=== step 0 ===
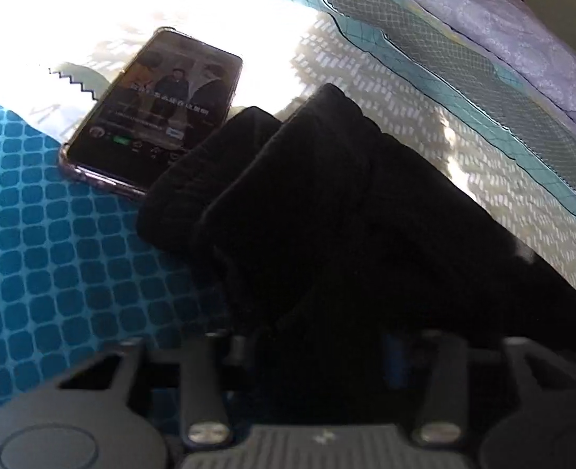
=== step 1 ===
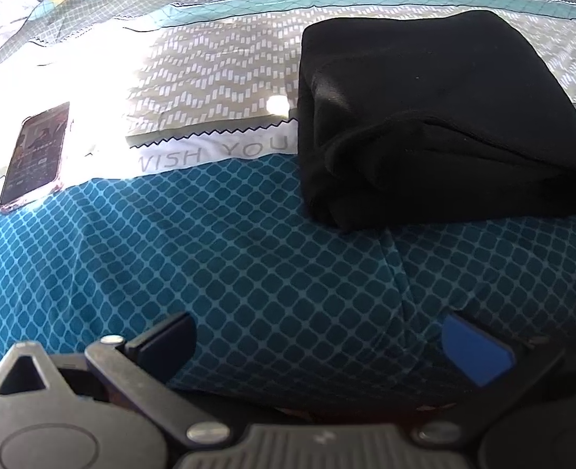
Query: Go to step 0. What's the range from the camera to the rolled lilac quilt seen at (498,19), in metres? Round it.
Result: ~0.79 m
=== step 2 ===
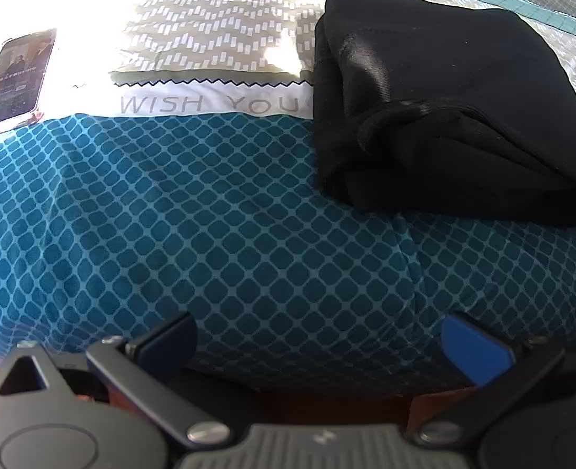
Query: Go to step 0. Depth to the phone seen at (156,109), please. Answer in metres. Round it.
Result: ~0.21 m
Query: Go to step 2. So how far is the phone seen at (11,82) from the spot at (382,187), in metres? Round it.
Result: ~0.33 m
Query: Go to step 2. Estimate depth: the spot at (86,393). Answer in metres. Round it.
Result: ~0.09 m
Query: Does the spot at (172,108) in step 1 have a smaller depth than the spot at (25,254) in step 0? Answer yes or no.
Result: no
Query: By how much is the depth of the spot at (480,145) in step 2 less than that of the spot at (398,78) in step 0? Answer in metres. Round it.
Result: 0.22 m
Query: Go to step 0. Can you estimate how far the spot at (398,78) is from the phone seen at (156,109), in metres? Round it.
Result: ~0.30 m
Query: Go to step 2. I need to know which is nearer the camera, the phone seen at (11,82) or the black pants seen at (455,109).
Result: the black pants
